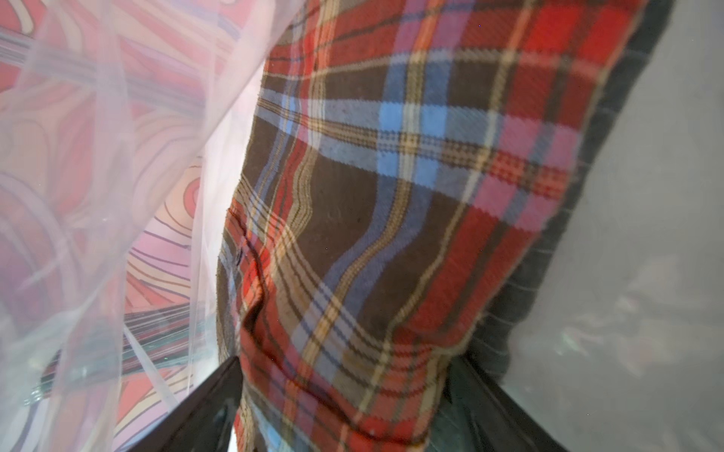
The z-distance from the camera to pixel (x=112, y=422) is 0.417m.
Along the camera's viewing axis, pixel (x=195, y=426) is 0.071m out.
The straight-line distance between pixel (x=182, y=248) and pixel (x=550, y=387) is 0.588m.
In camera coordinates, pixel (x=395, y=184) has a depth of 0.079m.
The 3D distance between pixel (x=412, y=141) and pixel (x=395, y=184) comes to 0.013m.
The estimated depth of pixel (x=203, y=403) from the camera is 0.074m.
